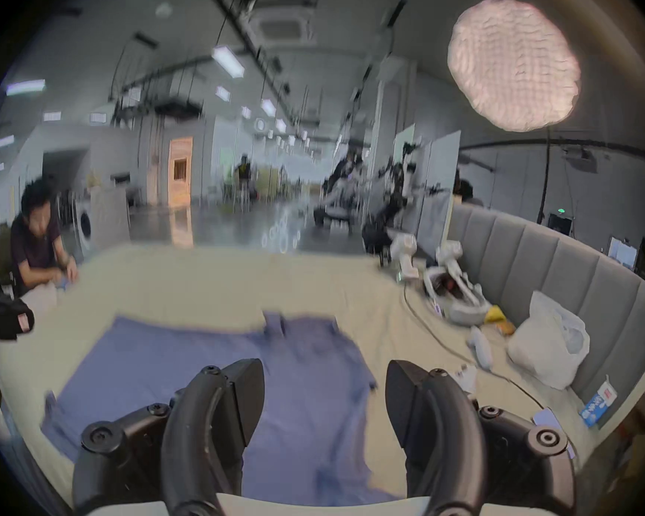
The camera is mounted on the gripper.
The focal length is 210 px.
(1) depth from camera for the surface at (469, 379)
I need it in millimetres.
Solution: Depth: 320 mm.
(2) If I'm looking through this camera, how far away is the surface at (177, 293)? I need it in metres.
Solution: 0.589 m.
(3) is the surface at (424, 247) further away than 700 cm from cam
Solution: No
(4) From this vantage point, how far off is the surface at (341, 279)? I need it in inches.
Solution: 32.4 in.
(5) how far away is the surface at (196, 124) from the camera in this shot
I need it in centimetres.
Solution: It's about 535.1 cm away.
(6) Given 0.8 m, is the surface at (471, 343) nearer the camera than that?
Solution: Yes
